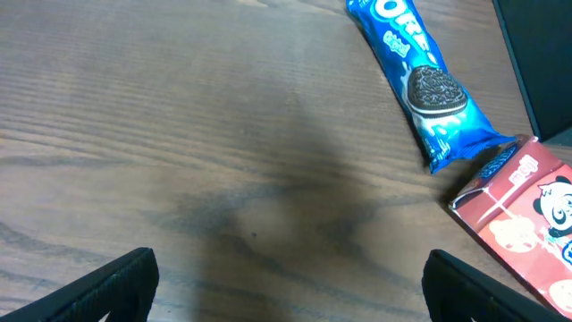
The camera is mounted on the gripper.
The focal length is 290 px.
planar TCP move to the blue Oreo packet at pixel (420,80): Right: 0.097 m / up: 0.032 m.
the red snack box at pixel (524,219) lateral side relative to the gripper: Right.
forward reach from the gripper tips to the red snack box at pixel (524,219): 0.069 m.
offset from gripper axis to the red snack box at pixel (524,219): Right: 0.142 m / down: 0.035 m.
